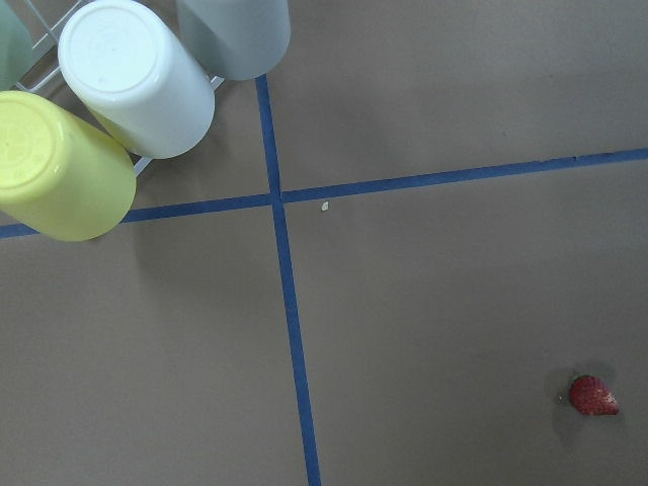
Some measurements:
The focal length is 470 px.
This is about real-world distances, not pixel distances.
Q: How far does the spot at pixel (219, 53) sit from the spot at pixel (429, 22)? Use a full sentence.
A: Taking depth into account, the spot at pixel (429, 22) and the spot at pixel (219, 53) are 21.6 centimeters apart.
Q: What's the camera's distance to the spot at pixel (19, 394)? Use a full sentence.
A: The range from the camera to the spot at pixel (19, 394) is 35.9 centimeters.
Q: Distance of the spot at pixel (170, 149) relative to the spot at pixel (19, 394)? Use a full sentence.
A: A straight line from the spot at pixel (19, 394) to the spot at pixel (170, 149) would be 22.8 centimeters long.
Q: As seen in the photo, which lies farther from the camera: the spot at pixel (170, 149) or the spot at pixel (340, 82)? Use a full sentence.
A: Of the spot at pixel (170, 149) and the spot at pixel (340, 82), the one farther from the camera is the spot at pixel (340, 82).
